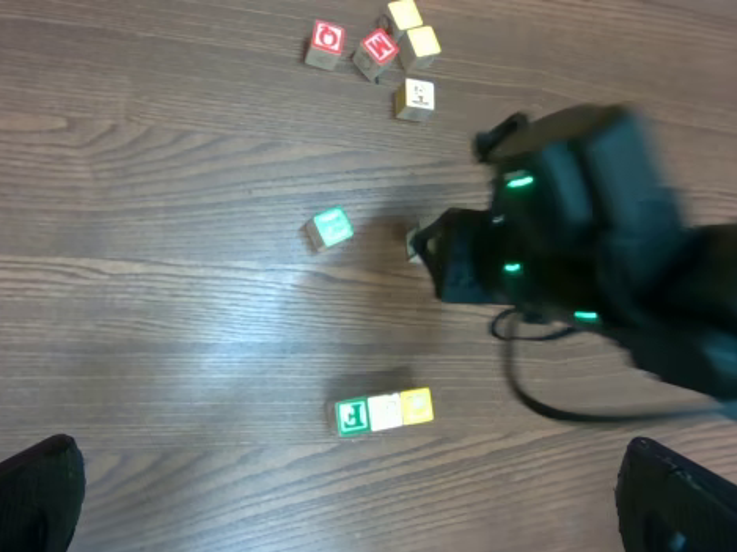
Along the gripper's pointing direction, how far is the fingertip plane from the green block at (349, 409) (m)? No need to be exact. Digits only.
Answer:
0.28
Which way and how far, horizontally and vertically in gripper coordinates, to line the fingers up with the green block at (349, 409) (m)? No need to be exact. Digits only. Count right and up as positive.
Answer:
(0.01, -0.22)
